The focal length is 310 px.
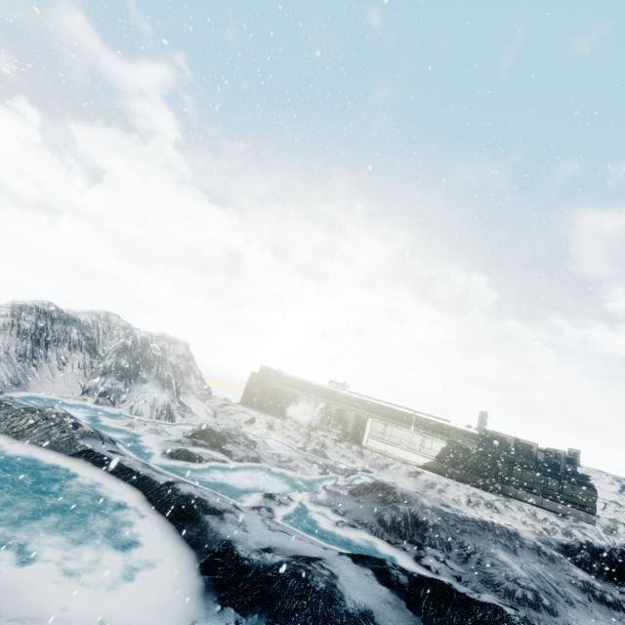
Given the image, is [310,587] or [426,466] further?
[426,466]

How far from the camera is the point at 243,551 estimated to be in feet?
26.5

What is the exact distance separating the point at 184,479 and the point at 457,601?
397 inches

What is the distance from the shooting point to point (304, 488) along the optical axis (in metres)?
16.1

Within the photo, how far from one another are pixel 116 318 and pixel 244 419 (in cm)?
1492

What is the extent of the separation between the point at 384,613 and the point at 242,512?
514cm

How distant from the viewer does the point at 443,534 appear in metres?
12.9

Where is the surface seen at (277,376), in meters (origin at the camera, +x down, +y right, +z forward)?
(7.59, -4.12, 37.09)

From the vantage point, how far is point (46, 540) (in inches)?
284

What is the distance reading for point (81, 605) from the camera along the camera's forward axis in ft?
19.0

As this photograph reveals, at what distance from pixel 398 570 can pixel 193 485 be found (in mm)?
7281

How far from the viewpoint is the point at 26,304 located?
20.6 meters

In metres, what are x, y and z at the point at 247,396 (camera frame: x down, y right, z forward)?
(9.39, -7.22, 34.75)

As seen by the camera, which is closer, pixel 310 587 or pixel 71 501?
pixel 310 587

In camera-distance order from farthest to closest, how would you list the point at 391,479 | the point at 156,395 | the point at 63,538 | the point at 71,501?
the point at 391,479
the point at 156,395
the point at 71,501
the point at 63,538

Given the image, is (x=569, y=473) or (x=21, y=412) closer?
(x=21, y=412)

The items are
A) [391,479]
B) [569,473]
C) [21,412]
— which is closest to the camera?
[21,412]

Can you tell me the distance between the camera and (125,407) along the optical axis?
20.5 meters

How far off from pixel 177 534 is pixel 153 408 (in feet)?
45.7

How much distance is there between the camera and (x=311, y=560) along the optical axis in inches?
326

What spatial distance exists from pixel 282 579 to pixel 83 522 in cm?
554

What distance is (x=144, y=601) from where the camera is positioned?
6.25 metres

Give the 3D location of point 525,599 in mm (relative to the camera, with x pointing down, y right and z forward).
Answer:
(9208, 6855, 10039)
